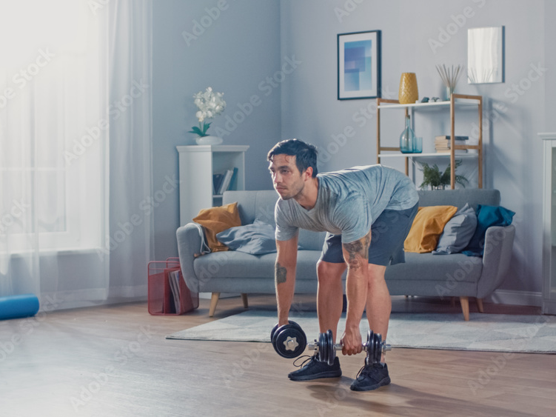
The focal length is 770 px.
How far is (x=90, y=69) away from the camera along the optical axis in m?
5.45

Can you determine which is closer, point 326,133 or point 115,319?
point 115,319

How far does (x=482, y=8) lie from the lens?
5.56 meters

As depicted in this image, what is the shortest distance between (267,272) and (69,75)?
1.96 meters

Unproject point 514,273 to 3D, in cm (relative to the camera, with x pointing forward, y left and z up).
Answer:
(547, -170, -47)

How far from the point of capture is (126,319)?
4.86 meters

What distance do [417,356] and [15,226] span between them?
110 inches

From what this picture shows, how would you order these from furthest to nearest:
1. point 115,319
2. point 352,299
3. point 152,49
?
point 152,49 > point 115,319 > point 352,299

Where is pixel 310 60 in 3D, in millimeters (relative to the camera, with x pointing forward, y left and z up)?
(6573, -278, 1264)

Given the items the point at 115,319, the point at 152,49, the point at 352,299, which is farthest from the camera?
the point at 152,49

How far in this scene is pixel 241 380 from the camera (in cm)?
329

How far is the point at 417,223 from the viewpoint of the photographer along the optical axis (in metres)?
4.96

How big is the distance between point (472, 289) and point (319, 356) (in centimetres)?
174

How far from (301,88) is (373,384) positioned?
3.99 metres

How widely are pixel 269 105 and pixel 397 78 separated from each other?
123cm

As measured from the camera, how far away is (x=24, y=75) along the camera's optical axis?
5.07 meters

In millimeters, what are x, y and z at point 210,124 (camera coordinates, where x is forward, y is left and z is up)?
(6218, 541, 673)

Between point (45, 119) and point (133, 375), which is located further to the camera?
point (45, 119)

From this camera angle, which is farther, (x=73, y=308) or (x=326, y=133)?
(x=326, y=133)

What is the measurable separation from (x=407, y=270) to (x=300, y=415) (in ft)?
6.75

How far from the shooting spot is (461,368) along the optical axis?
136 inches

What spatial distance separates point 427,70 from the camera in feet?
19.1

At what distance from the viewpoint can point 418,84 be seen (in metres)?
5.88
